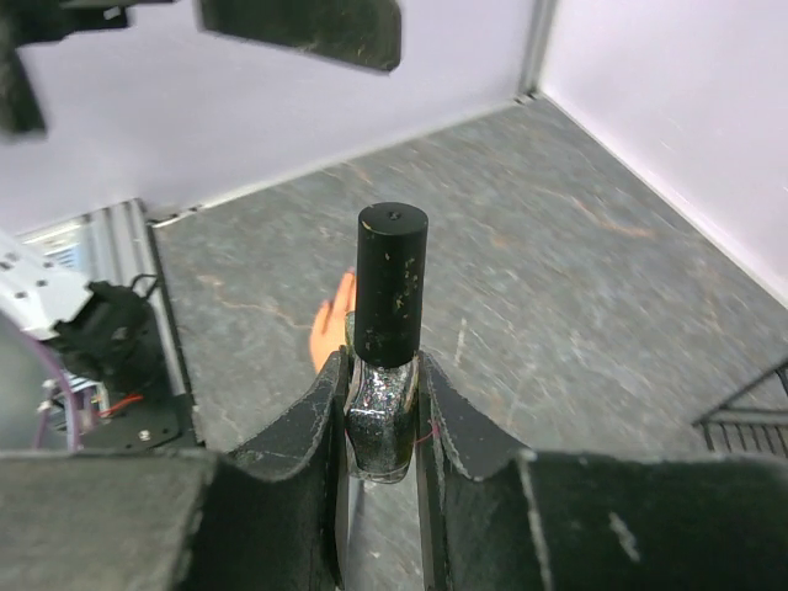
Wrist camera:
### Could a parallel gripper set to 3.4 centimeters close around the small dark glittery bottle? Yes or no?
Yes

### Camera distance of the tall black cap (centimetres)?
~10.0 centimeters

### Find the distance between the tall black cap at pixel (392,286) and the small dark glittery bottle at pixel (379,425). (Unit: centimetres)
~3.3 centimeters

